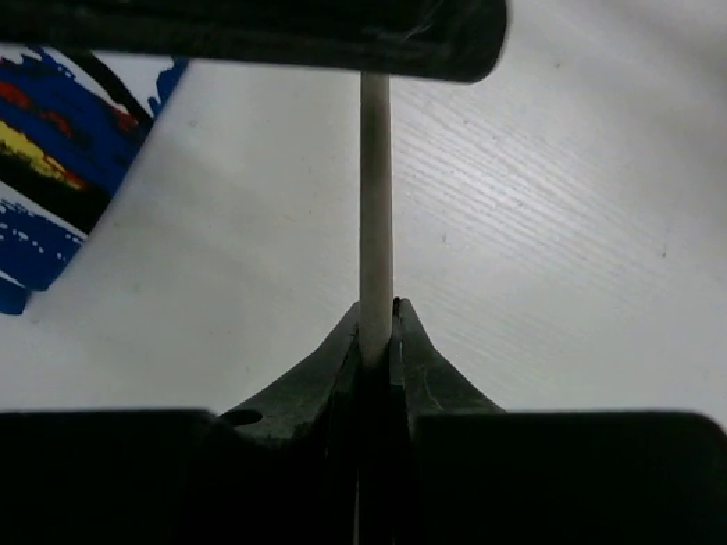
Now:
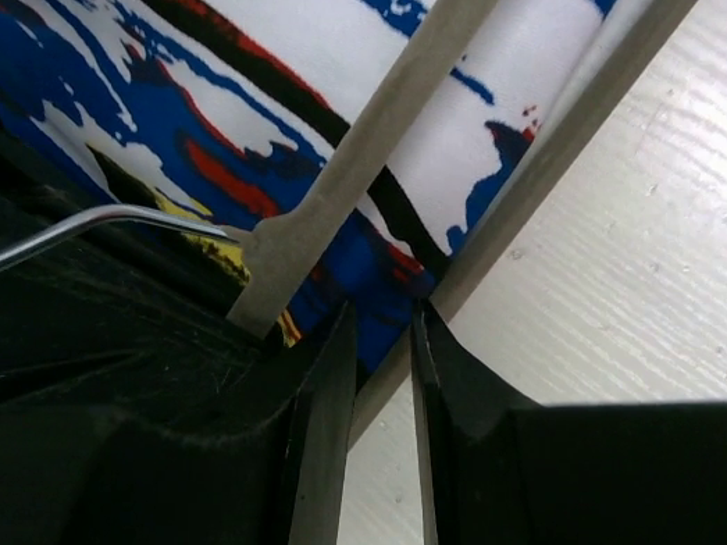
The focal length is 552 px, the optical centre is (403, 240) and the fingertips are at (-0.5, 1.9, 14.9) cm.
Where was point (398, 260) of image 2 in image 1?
[120, 117]
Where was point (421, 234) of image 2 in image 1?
[132, 101]
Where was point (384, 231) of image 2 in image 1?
[107, 98]
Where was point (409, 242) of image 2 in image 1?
[125, 105]
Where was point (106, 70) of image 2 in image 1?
out of view
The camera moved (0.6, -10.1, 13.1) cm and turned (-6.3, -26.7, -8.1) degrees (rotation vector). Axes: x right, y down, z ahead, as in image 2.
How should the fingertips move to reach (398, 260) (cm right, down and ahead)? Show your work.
In image 1: (120, 117)
Lens distortion: small
Corrected for the turn = (120, 117) rotated by (6.3, 26.7, 8.1) degrees = (416, 49)
Disparity in y = 49 − 260 = -211 px
Pixels from centre = 49 − 240 = -191 px
Depth = (focal length × move down − pixels from centre × move ahead) / disparity = (552 × (-10.1) − (-191) × 13.1) / (-211) = (-5575.2 − (-2502.1)) / (-211) = -3073.1 / (-211) = 14.6 cm
Right of the camera = (x − centre x) × depth / focal length = (398 − 403) × 14.6 / 552 = -0.1 cm
Down from the camera = (y − centre y) × depth / focal length = (260 − 240) × 14.6 / 552 = 0.5 cm
From the fingertips = (right, down, depth) − fingertips = (-0.1, 0.5, 14.6) − (-0.5, 1.9, 14.9) = (0.4, -1.4, -0.3) cm
Between the fingers? maybe
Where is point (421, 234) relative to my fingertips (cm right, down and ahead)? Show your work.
In image 1: (132, 101)
Lens distortion: small
Corrected for the turn = (132, 101) rotated by (6.3, 26.7, 8.1) degrees = (428, 33)
Disparity in y = 33 − 234 = -201 px
Pixels from centre = 33 − 240 = -207 px
Depth = (focal length × move down − pixels from centre × move ahead) / disparity = (552 × (-10.1) − (-207) × 13.1) / (-201) = (-5575.2 − (-2711.7)) / (-201) = -2863.5 / (-201) = 14.2 cm
Right of the camera = (x − centre x) × depth / focal length = (421 − 403) × 14.2 / 552 = 0.5 cm
Down from the camera = (y − centre y) × depth / focal length = (234 − 240) × 14.2 / 552 = -0.2 cm
From the fingertips = (right, down, depth) − fingertips = (0.5, -0.2, 14.2) − (-0.5, 1.9, 14.9) = (1.0, -2.1, -0.7) cm
Between the fingers? maybe
